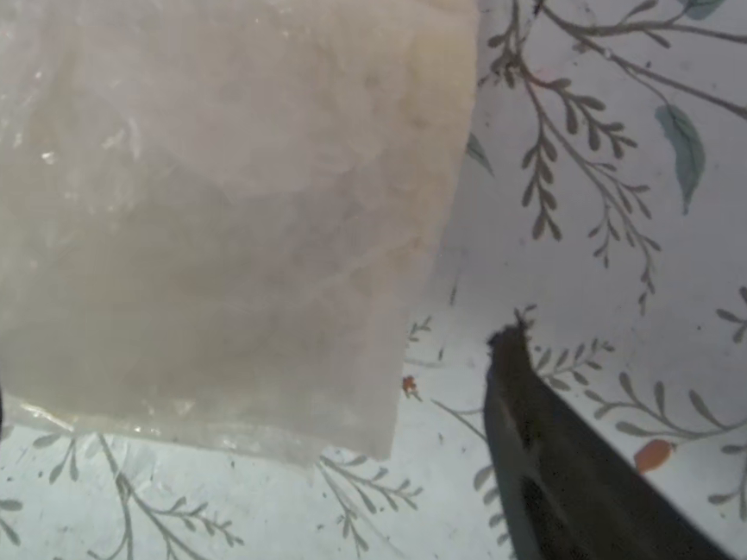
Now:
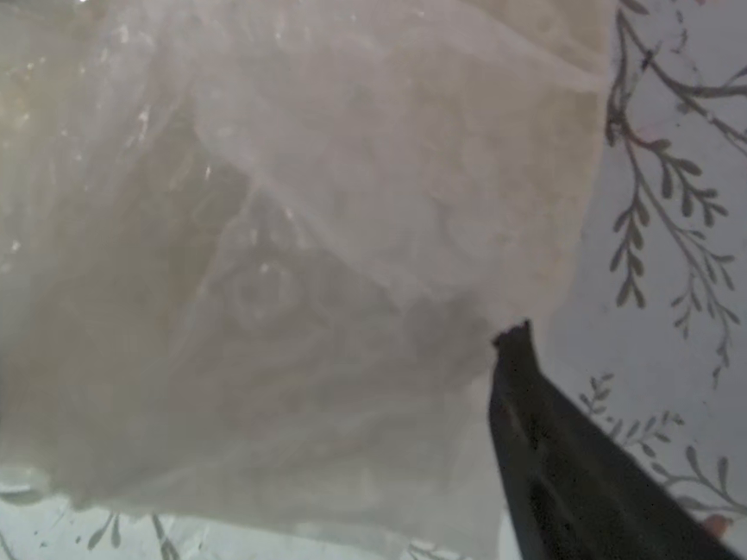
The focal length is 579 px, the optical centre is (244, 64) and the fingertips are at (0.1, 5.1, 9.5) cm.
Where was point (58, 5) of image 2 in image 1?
out of view
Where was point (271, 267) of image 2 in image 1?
[166, 202]
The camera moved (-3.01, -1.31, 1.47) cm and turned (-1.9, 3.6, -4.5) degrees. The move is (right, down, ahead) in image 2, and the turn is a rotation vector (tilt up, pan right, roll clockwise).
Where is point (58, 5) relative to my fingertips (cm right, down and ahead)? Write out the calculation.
In image 1: out of view, so can't triangulate
Estimated depth ≈ 10.7 cm
Right of the camera = (x − centre x) × depth / focal length = (58 − 244) × 10.7 / 579 = -3.4 cm
Down from the camera = (y − centre y) × depth / focal length = (5 − 64) × 10.7 / 579 = -1.1 cm
Offset = (right, down, depth) − fingertips = (-3.4, -1.1, 10.7) − (0.1, 5.1, 9.5) = (-3.5, -6.2, 1.2) cm
Would closing now pinch that exact spot? no
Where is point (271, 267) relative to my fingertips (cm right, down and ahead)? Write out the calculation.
In image 1: (166, 202)
Lens distortion: small
Corrected for the turn = (166, 202) rotated by (1.9, -3.6, 4.5) degrees = (119, 175)
Parallax in x = 119 − 271 = -152 px
Pixels from centre = 119 − 244 = -125 px
Depth = (focal length × move right − pixels from centre × move ahead) / parallax = (579 × (-3.01) − (-125) × 1.47) / (-152) = (-1742.79 − (-183.75)) / (-152) = -1559.04 / (-152) = 10.3 cm
Right of the camera ≈ 0.5 cm
Down from the camera ≈ 3.4 cm
Offset = (right, down, depth) − fingertips = (0.5, 3.4, 10.3) − (0.1, 5.1, 9.5) = (0.4, -1.7, 0.8) cm
Would closing now pinch that exact spot? maybe
